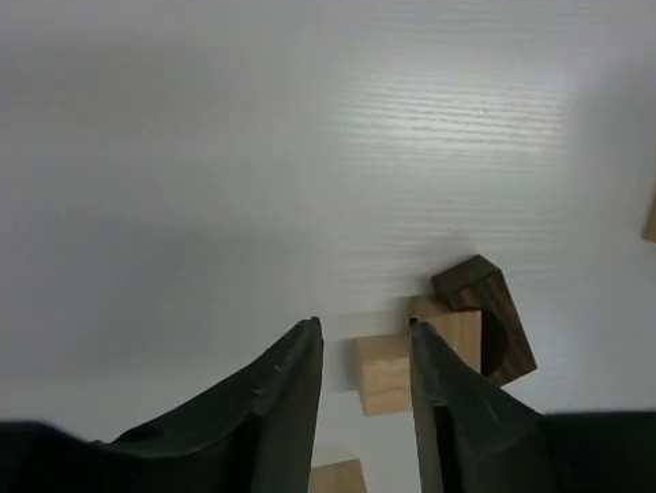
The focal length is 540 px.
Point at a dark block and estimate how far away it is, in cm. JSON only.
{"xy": [473, 284], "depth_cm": 25.6}
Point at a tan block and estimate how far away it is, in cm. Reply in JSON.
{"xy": [337, 489], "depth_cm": 27.8}
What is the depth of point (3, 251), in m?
0.24
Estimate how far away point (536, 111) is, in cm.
26.8
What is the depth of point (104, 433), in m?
0.27
